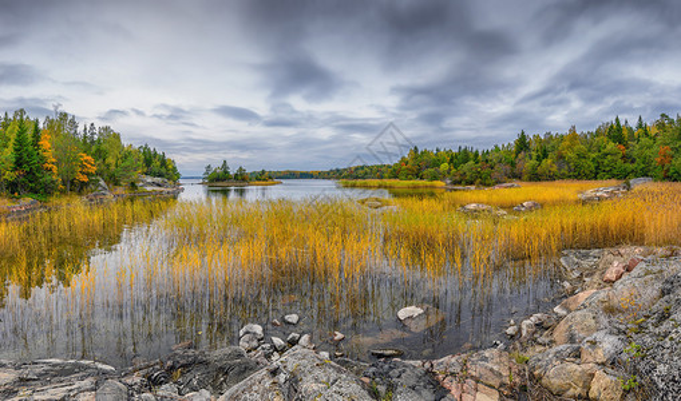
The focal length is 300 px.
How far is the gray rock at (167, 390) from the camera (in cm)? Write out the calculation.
Edge pixels: (158, 389), (178, 390)
Physical size ≈ 24.0 cm
Size in pixels = √((178 - 158)² + (390 - 389)²) = 20 px
Distance from the camera = focal length × physical size / size in pixels = 300 × 24.0 / 20 = 360.0 cm
